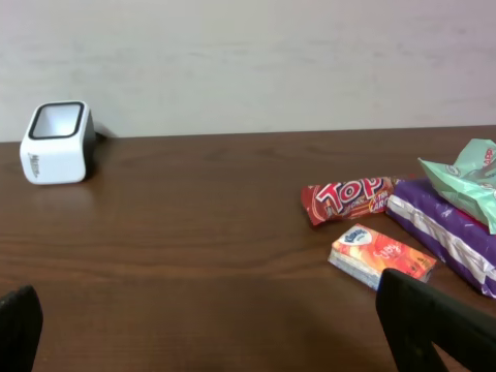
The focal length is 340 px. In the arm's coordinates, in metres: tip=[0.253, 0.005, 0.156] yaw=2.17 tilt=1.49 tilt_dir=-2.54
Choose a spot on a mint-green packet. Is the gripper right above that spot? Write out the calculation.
Mint-green packet: pixel (483, 184)
Where the gripper would land: below the image
Error right in the image ≈ 0.246 m
Error up in the image ≈ 0.190 m
Image right, in the arm's axes = (cos(yaw), sin(yaw)) = (cos(2.17), sin(2.17)) = (-0.564, 0.826)
Image up, in the arm's axes = (-sin(yaw), cos(yaw)) = (-0.826, -0.564)
Move = error right × image right + error up × image up = 0.246 × (-0.564, 0.826) + 0.190 × (-0.826, -0.564) = (-0.296, 0.096) m
Target = tip + move = (0.253, 0.005) + (-0.296, 0.096) = (-0.043, 0.101) m
Length of the move = √((-0.296)² + 0.096²) = 0.311 m
Lined up (within 0.02 m)? 0.311 ≥ 0.02, so no
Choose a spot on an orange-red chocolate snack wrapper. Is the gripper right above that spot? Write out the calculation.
Orange-red chocolate snack wrapper: pixel (338, 200)
Where the gripper would land: below the image
Error right in the image ≈ 0.146 m
Error up in the image ≈ 0.242 m
Image right, in the arm's axes = (cos(yaw), sin(yaw)) = (cos(2.17), sin(2.17)) = (-0.564, 0.826)
Image up, in the arm's axes = (-sin(yaw), cos(yaw)) = (-0.826, -0.564)
Move = error right × image right + error up × image up = 0.146 × (-0.564, 0.826) + 0.242 × (-0.826, -0.564) = (-0.282, -0.016) m
Target = tip + move = (0.253, 0.005) + (-0.282, -0.016) = (-0.029, -0.011) m
Length of the move = √((-0.282)² + (-0.016)²) = 0.282 m
Lined up (within 0.02 m)? 0.282 ≥ 0.02, so no
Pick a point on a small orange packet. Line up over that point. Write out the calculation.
Small orange packet: pixel (365, 252)
Where the gripper would land: below the image
Error right in the image ≈ 0.143 m
Error up in the image ≈ 0.165 m
Image right, in the arm's axes = (cos(yaw), sin(yaw)) = (cos(2.17), sin(2.17)) = (-0.564, 0.826)
Image up, in the arm's axes = (-sin(yaw), cos(yaw)) = (-0.826, -0.564)
Move = error right × image right + error up × image up = 0.143 × (-0.564, 0.826) + 0.165 × (-0.826, -0.564) = (-0.217, 0.025) m
Target = tip + move = (0.253, 0.005) + (-0.217, 0.025) = (0.036, 0.030) m
Length of the move = √((-0.217)² + 0.025²) = 0.218 m
Lined up before moving (within 0.02 m)? 0.218 ≥ 0.02, so no
